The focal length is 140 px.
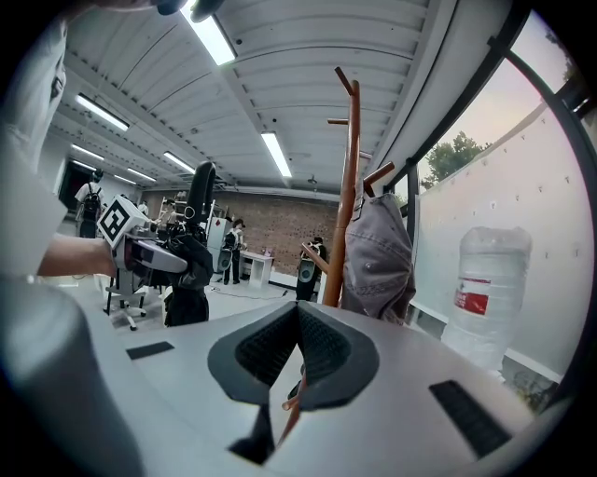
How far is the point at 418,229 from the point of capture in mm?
1378

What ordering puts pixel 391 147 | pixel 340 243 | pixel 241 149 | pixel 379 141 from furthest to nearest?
pixel 241 149
pixel 379 141
pixel 391 147
pixel 340 243

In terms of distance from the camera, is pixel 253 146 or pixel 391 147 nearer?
pixel 391 147

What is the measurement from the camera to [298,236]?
377.3 cm

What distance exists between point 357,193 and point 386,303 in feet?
0.63

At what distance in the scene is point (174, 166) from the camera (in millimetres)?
3265

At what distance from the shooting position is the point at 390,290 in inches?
5.76

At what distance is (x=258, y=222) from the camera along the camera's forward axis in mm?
4010

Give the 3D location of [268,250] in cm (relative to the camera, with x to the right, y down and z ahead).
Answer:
(-87.5, 42.0, 388.7)

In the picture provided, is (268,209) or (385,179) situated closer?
(385,179)

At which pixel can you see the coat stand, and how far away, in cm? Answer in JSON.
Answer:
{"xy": [352, 186], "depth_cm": 26.2}

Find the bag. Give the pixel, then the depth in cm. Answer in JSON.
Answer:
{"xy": [377, 249], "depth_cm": 16.3}

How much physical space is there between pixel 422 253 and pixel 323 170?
8.226 ft

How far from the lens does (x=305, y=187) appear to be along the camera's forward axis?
381.0 centimetres

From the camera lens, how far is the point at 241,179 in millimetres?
4006

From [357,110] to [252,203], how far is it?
13.669 feet

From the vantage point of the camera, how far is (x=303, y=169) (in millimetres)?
3036

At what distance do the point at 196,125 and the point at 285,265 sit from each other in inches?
145.68

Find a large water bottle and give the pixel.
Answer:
(487, 291)

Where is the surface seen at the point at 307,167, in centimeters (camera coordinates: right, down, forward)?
(17.5, -149.8, 292.6)
